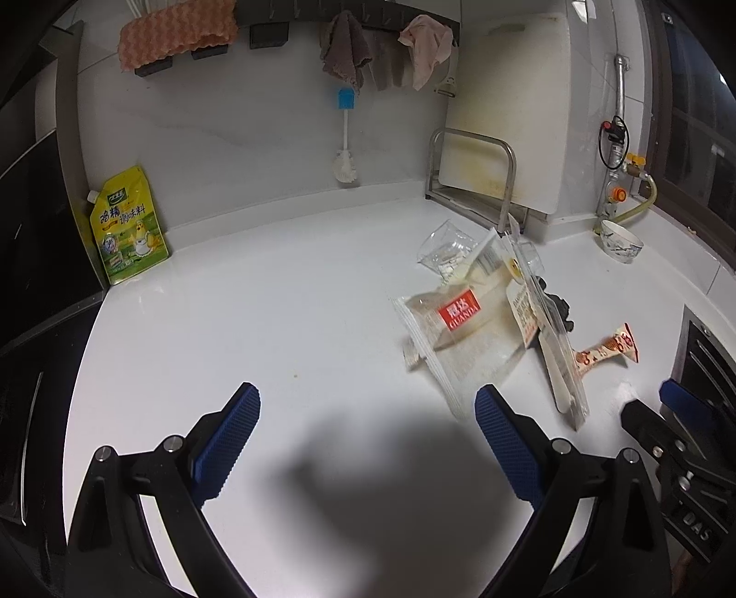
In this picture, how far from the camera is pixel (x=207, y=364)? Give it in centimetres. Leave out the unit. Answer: 23
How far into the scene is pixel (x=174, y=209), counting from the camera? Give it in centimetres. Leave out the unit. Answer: 38
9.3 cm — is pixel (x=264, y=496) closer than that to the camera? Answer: No.
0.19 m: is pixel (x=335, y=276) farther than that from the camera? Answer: Yes.
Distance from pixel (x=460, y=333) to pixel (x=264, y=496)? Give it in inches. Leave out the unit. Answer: 8
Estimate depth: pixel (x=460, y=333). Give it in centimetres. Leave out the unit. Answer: 23
